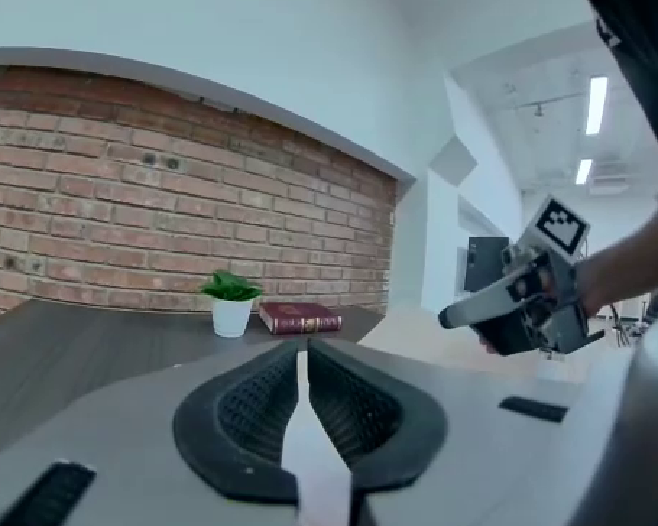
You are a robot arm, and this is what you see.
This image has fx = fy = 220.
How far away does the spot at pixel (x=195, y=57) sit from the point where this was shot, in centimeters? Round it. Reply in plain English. The camera sees the spot at pixel (x=195, y=57) at a depth of 37 cm.
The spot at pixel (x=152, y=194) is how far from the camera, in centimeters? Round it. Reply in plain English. The camera is separated from the spot at pixel (x=152, y=194) by 48 cm.
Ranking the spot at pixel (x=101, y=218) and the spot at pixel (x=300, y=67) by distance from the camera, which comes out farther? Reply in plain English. Of the two, the spot at pixel (x=101, y=218) and the spot at pixel (x=300, y=67), the farther is the spot at pixel (x=300, y=67).
